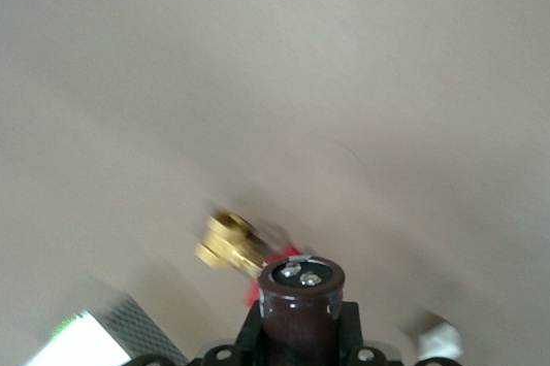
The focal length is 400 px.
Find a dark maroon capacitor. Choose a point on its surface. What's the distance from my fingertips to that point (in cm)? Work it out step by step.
Where the fingertips would meet: pixel (304, 338), depth ≈ 16.4 cm
Dark maroon capacitor: pixel (299, 286), depth ≈ 13.4 cm
Forward = object depth - fingertip depth = 13.4 - 16.4 = -3.0 cm
Right of the fingertips ≈ 0.0 cm
Down from the fingertips ≈ -2.9 cm
Straight-line distance = sqrt(forward^2 + right^2 + down^2) = sqrt((-3.0)^2 + 0.0^2 + (-2.9)^2) = 4.2 cm
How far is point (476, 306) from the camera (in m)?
0.28
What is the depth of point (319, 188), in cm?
28.3
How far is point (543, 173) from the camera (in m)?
0.26
